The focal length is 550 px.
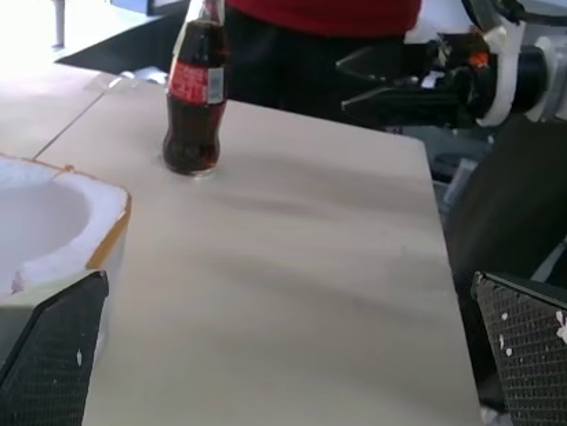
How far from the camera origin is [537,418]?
8.4 centimetres

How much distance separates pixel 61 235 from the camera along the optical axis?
283 millimetres

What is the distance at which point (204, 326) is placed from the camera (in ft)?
1.209

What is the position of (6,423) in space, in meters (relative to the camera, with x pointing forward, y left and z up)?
(0.059, 0.032, -0.024)

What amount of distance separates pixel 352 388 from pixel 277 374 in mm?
49

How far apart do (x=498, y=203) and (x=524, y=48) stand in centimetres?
49.5

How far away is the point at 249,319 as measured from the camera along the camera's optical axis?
0.384 metres

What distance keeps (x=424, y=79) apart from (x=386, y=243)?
147 millimetres

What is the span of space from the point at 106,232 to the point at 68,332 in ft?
0.702

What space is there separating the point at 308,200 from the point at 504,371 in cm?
44.7

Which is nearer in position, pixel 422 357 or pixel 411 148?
pixel 422 357

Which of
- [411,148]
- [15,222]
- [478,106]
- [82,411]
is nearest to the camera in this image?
[82,411]

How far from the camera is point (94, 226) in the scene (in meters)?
0.284

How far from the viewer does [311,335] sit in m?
0.382

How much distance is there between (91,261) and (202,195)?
0.826 ft

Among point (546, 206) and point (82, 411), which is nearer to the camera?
point (82, 411)

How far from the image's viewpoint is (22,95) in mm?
619

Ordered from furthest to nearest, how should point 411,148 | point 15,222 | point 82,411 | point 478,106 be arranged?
point 411,148 → point 478,106 → point 15,222 → point 82,411

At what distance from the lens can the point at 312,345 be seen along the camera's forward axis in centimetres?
37.5

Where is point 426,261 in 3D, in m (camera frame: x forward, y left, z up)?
(0.492, -0.126, -0.044)

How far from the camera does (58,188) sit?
300mm

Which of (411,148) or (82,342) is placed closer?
(82,342)

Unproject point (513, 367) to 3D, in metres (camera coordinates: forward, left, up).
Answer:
(0.092, -0.038, -0.026)
